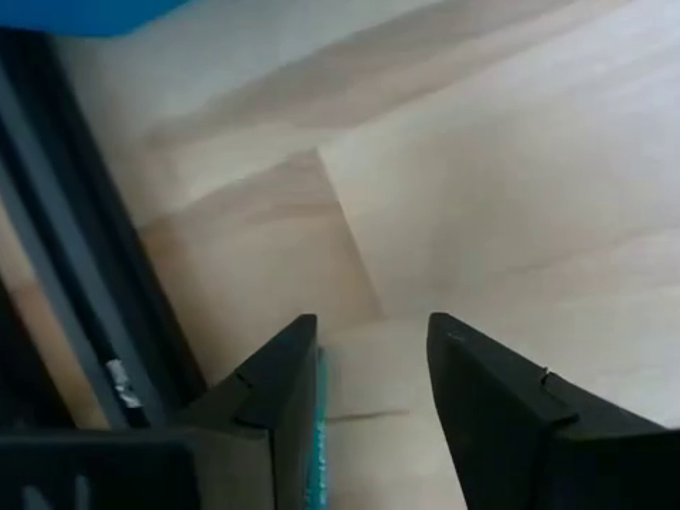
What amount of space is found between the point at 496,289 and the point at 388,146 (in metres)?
0.042

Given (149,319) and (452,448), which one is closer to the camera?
(452,448)

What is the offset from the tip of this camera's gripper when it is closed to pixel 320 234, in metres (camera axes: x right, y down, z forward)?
(-0.012, -0.025, 0.005)

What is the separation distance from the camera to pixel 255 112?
11.2 cm

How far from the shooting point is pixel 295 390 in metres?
0.077

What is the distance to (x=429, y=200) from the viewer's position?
10.8 centimetres

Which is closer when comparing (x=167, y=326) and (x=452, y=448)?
(x=452, y=448)

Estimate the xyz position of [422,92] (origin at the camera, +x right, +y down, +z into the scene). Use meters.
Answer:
(0.018, -0.036, 0.103)

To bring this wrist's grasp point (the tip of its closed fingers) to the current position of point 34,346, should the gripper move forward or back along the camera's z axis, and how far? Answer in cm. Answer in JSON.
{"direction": "forward", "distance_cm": 2.4}

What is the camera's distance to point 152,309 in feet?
0.401

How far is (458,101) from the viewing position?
102mm

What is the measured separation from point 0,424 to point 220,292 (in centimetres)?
7.1

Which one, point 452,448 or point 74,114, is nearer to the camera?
point 452,448

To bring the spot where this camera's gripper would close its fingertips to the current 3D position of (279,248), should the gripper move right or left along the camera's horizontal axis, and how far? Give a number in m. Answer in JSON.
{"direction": "left", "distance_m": 0.023}

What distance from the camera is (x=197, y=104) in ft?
0.374

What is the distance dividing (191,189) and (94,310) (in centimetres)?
4.0

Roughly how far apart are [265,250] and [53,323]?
2.72 inches

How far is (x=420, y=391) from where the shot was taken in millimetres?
117

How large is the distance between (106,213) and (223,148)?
36 mm

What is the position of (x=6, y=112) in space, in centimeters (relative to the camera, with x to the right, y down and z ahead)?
(-8.2, -3.5, 11.0)

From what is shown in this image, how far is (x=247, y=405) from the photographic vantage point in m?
0.064

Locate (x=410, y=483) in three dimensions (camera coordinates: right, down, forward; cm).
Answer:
(1.9, 6.2, 12.3)

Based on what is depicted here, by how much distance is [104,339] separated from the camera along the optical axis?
0.118 meters

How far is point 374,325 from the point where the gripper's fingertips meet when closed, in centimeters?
0.7

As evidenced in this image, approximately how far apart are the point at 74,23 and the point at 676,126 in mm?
131
